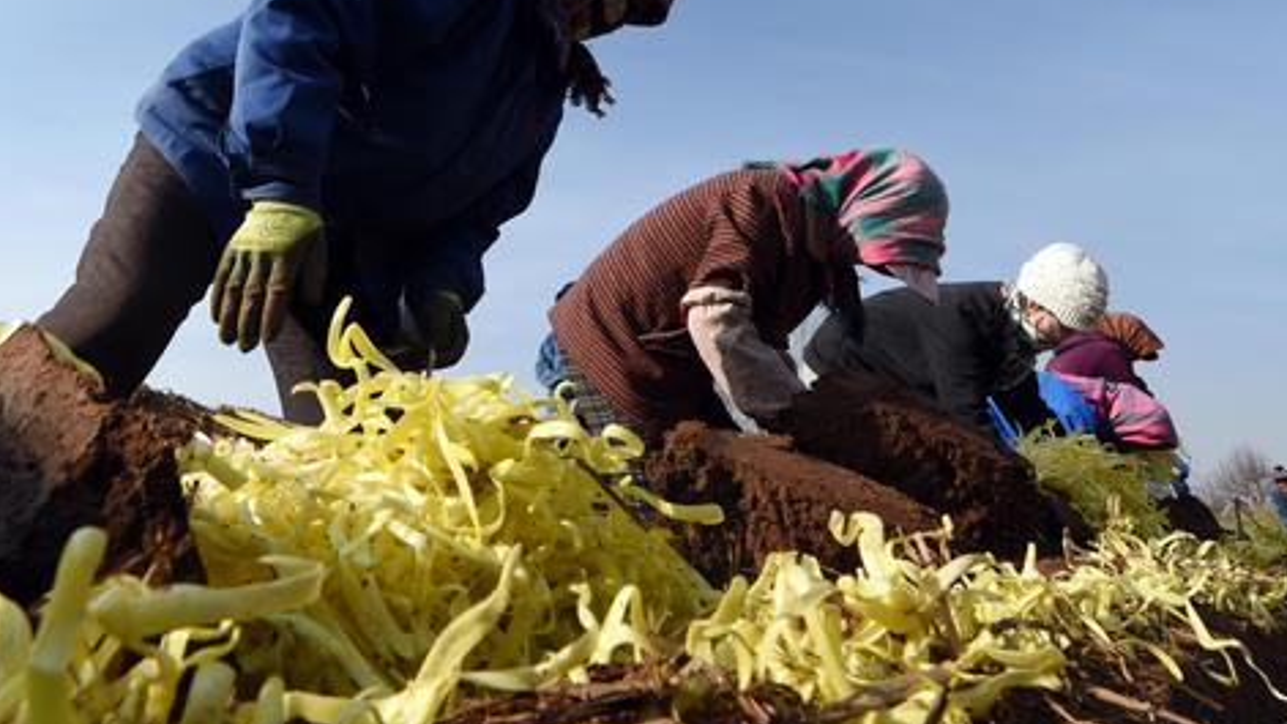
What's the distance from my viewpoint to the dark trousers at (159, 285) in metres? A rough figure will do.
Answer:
2.4
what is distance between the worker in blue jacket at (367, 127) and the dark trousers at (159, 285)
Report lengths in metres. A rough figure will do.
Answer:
0.4
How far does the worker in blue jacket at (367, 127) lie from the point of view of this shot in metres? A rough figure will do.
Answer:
2.6
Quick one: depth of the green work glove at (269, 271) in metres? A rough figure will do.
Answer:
2.3
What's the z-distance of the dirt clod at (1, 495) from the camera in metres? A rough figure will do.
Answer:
1.3
